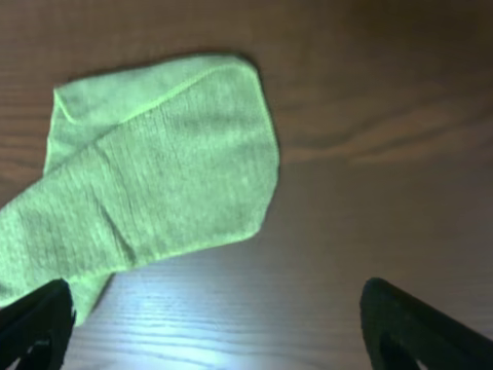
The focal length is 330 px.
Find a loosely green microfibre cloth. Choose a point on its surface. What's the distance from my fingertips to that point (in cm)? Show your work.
Where the fingertips would meet: at (210, 306), depth ≈ 9.5 cm
Loosely green microfibre cloth: at (151, 191), depth ≈ 28.6 cm
Forward = object depth - fingertip depth = 28.6 - 9.5 = 19.1 cm
Right of the fingertips ≈ -5.1 cm
Down from the fingertips ≈ -2.8 cm
Distance = √(forward² + right² + down²) = √(19.1² + (-5.1)² + (-2.8)²) = 20.0 cm
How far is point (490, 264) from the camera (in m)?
0.258
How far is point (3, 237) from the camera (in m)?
0.303
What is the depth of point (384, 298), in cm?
8.0
